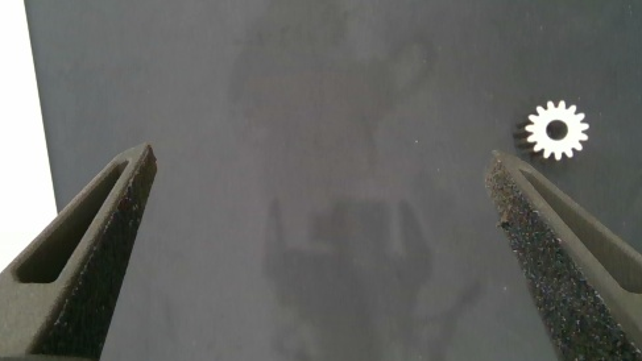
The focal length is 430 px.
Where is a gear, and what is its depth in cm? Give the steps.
Pixel: (555, 127)
Endpoints: (535, 152), (575, 112)
Size in pixels = √((575 − 535)² + (152 − 112)²) = 57 px
True size ≈ 4.0 cm
Depth = focal length × true size ÷ size in pixels = 430 × 4.0 ÷ 57 = 30.2 cm
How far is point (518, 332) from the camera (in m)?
0.330
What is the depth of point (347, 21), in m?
0.356
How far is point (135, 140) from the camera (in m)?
0.379
